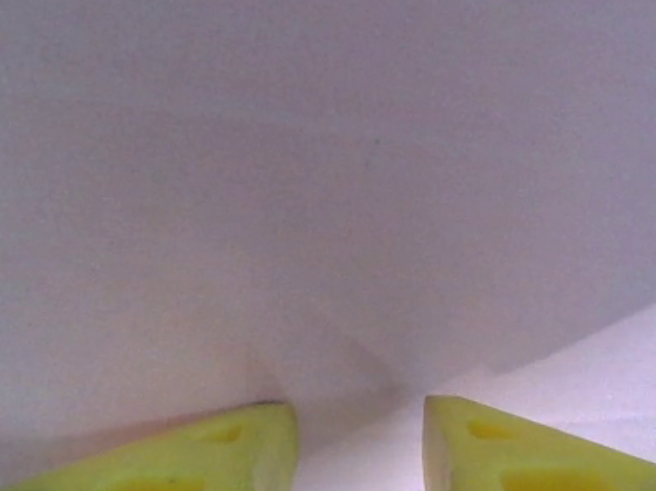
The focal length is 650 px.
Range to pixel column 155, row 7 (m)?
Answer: 0.060 m
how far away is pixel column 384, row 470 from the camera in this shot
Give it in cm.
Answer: 10.5 cm
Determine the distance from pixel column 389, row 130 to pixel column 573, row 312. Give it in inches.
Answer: 1.9 in
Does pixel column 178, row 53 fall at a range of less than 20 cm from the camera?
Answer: Yes
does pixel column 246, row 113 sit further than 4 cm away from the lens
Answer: Yes
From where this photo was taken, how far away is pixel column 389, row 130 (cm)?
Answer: 7.5 cm
